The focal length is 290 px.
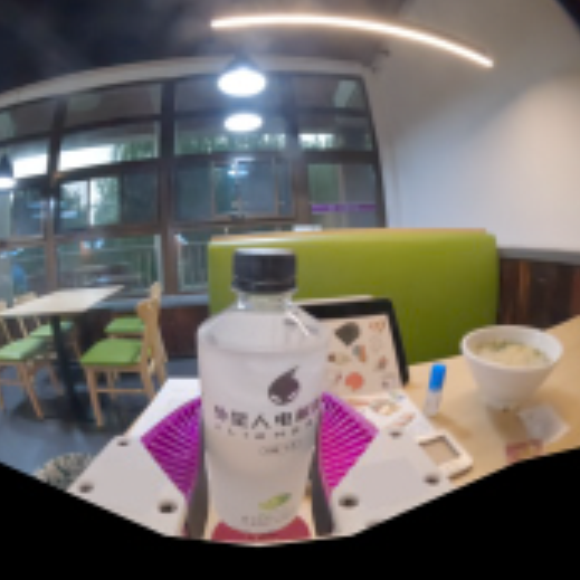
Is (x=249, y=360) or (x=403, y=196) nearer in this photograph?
(x=249, y=360)

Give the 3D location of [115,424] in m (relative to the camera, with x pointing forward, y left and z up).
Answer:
(1.466, 1.074, -0.870)

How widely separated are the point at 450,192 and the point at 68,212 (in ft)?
11.881

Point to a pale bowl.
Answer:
[511,357]

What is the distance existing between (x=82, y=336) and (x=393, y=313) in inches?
121.27

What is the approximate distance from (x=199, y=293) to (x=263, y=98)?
7.244 ft

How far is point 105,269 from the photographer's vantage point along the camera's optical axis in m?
2.626

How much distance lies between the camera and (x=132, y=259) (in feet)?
8.801

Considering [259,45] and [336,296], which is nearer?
[336,296]

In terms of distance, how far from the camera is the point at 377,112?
8.954 feet

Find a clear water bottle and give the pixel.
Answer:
(263, 387)

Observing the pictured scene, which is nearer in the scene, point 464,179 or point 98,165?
point 464,179

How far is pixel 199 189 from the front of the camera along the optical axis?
2712 millimetres

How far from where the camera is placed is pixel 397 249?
1.077m

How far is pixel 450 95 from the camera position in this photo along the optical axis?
1.454 m

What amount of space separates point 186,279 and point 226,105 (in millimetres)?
1915

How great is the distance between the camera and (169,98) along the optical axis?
2.445 m

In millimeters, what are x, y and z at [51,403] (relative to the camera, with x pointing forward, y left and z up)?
(1477, 1711, -874)

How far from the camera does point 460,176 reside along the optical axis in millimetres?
1654
